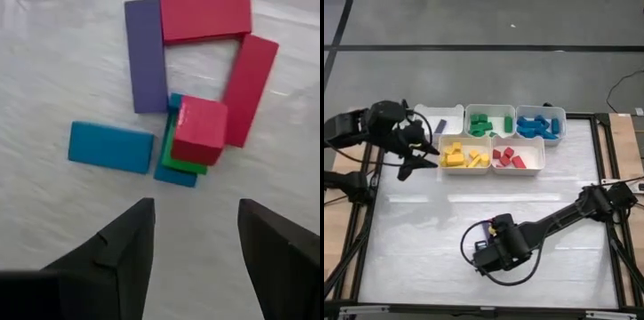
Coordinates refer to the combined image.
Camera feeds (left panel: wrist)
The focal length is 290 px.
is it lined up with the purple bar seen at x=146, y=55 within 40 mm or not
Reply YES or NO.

NO.

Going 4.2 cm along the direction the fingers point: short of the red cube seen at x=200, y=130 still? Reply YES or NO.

YES.

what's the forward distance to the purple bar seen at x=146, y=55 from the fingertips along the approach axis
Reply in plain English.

The remaining forward travel before the fingers are even with the purple bar seen at x=146, y=55 is 0.12 m.

